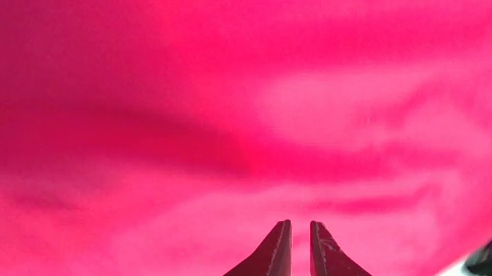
How much does the wrist need to advance for the fingertips to be even with the cloth at (186,90)? No need to be exact. Answer: Close to 3 cm.
need to line the fingers up with the cloth at (186,90), which way, left or right? Answer: My answer: left.
